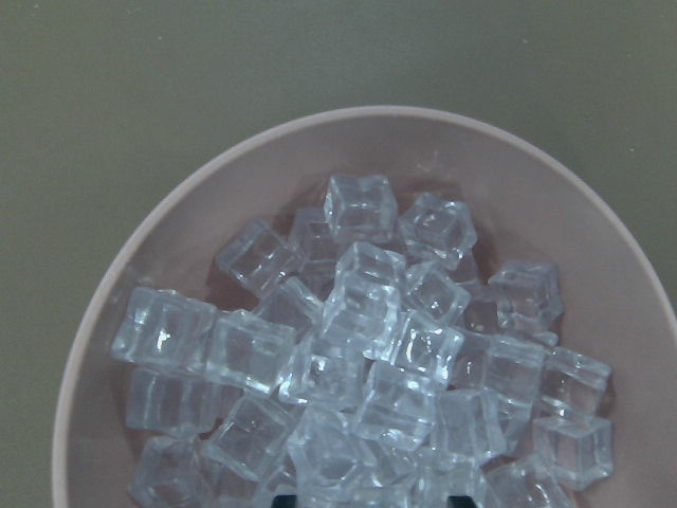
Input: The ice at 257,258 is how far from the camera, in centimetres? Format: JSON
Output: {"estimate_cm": 19.7}
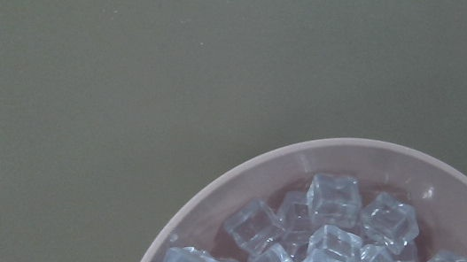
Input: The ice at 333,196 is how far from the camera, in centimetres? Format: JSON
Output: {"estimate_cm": 21.8}
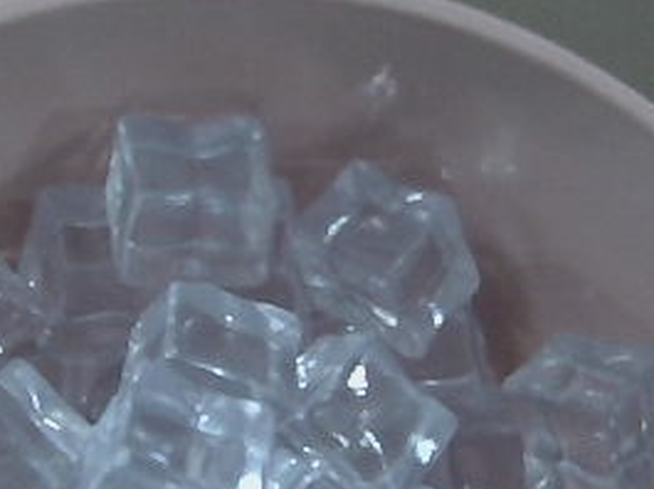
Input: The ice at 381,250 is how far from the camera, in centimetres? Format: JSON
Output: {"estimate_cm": 19.0}
